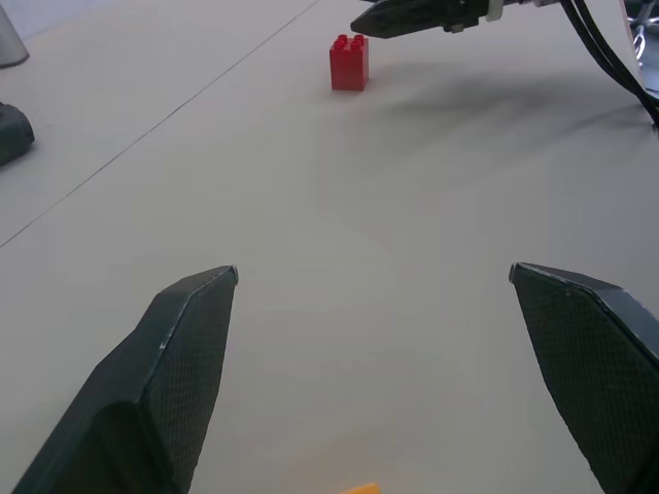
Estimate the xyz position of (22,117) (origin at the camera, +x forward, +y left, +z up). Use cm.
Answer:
(33.9, 26.0, 11.1)

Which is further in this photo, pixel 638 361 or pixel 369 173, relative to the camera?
pixel 369 173

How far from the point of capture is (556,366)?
8.1 centimetres

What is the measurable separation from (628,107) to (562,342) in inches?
12.85

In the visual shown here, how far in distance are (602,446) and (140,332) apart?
0.262 ft

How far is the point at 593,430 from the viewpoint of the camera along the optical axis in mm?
71

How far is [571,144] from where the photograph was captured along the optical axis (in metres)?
0.29

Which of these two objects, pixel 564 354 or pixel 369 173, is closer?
pixel 564 354

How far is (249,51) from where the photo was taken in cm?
47.2

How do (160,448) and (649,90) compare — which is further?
(649,90)

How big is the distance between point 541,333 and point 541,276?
1.3cm

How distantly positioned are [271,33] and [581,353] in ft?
1.77

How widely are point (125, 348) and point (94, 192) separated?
290 mm

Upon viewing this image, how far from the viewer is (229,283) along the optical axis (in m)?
0.10

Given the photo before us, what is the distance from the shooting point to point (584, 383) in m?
0.07

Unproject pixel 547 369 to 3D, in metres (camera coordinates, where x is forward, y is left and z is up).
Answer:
(0.085, -0.046, -0.026)

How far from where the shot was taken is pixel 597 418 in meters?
0.07

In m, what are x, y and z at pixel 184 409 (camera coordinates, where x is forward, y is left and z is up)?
(0.066, 0.024, -0.026)

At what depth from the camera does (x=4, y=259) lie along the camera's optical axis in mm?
260

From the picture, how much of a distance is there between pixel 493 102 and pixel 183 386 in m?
0.34

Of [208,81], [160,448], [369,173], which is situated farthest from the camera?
[208,81]

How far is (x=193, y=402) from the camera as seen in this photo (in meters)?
0.07

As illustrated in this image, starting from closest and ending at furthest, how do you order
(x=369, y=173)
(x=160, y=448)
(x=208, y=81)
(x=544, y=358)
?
(x=160, y=448) → (x=544, y=358) → (x=369, y=173) → (x=208, y=81)
